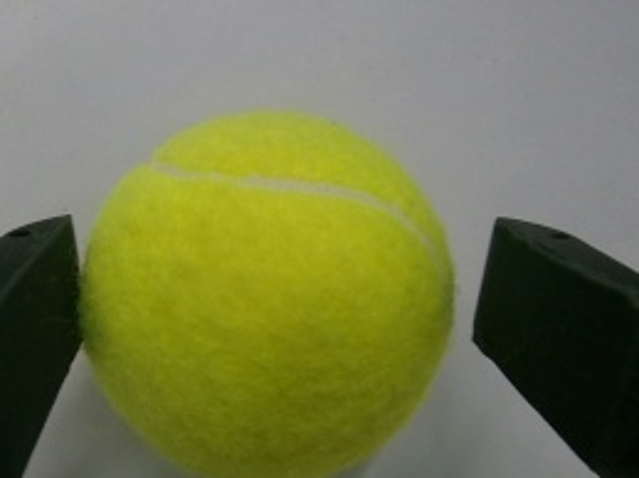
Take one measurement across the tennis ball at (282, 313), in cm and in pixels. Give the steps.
Real span: about 5.2 cm
Edges: (138, 168), (397, 428)
Span in pixels = sqrt((397 - 138)^2 + (428 - 168)^2) = 367 px
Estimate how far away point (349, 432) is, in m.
0.07
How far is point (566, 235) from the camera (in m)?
0.09
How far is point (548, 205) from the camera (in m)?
0.16
